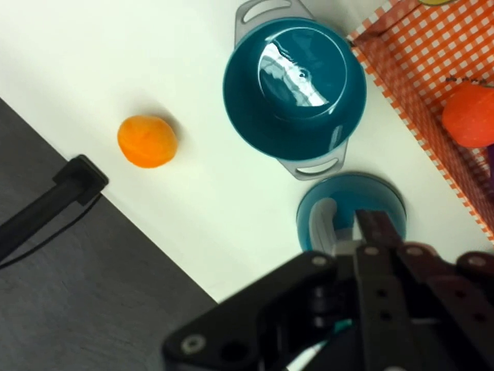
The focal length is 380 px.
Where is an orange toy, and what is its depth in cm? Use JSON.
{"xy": [147, 141], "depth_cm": 37.2}
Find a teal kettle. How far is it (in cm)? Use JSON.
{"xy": [352, 192], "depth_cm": 38.4}
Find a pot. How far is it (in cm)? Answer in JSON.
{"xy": [249, 121], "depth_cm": 33.6}
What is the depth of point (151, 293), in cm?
101.7
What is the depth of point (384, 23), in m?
0.286
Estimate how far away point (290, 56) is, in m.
0.351
